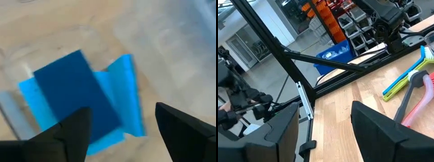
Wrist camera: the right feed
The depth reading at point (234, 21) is fifteen feet.
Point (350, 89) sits two feet from the camera.
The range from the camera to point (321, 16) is eight feet.
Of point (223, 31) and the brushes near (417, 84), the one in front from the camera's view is the brushes near (417, 84).
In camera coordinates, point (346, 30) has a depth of eight feet.
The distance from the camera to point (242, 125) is eight feet.
